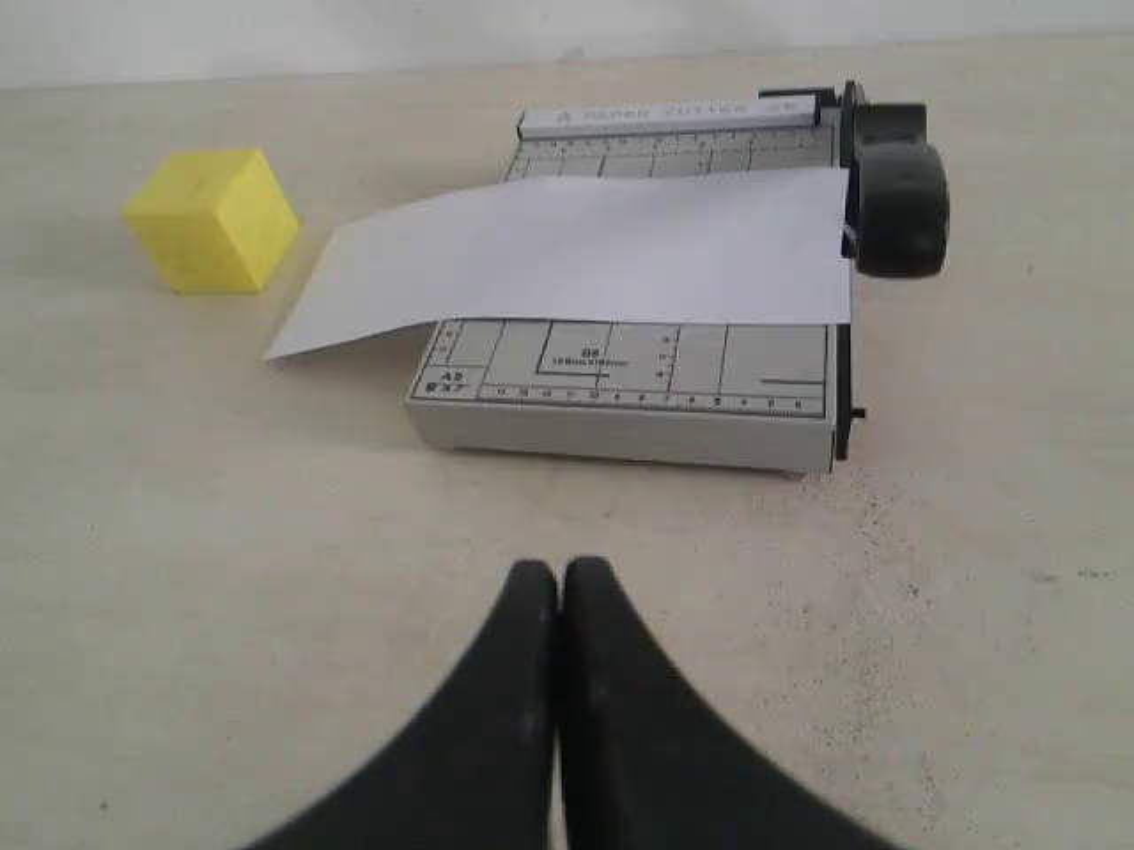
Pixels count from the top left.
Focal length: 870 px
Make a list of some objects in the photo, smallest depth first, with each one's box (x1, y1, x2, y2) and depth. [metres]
paper cutter: [408, 83, 948, 473]; 0.344 m
white paper sheet: [268, 168, 850, 358]; 0.402 m
yellow cube: [124, 149, 299, 294]; 0.477 m

